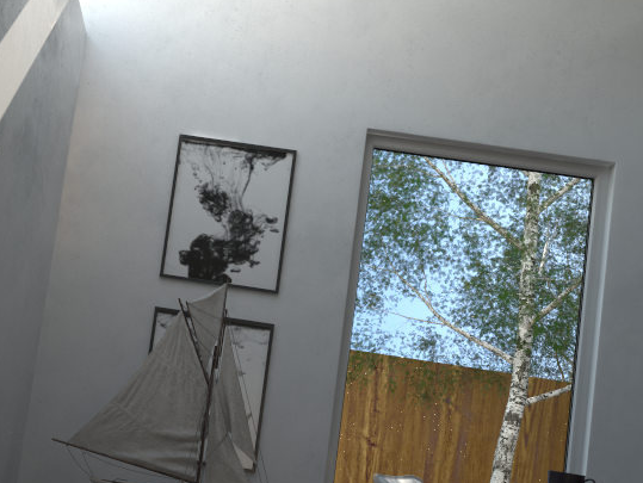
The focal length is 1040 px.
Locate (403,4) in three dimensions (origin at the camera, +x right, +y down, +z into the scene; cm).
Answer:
(33, -96, 440)

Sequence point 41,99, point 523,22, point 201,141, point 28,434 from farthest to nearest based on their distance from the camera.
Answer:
point 523,22
point 201,141
point 28,434
point 41,99

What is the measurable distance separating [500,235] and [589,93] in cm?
66

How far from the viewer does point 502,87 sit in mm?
4397

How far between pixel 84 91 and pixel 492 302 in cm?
184

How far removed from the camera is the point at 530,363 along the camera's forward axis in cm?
434

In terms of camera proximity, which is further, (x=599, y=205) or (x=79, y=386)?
(x=599, y=205)

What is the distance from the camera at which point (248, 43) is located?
4283mm

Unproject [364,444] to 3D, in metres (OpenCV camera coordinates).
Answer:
(0.15, 0.80, 4.19)

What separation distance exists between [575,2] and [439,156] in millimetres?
825

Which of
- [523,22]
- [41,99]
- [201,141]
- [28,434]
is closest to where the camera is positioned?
[41,99]

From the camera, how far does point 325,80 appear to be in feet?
14.1

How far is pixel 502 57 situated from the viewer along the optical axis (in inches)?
174

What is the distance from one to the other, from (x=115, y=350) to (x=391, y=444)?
115 centimetres

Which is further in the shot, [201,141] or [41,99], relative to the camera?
[201,141]

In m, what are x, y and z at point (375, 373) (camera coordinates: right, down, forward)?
(0.20, 0.53, 4.24)

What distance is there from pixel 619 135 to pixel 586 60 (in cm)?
33

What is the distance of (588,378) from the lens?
432 centimetres

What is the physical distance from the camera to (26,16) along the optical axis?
2.86m

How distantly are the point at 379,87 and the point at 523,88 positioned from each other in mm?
567

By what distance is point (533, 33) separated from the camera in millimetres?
4452

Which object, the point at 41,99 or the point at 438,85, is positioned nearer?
the point at 41,99

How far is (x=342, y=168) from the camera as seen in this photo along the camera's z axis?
14.0 ft
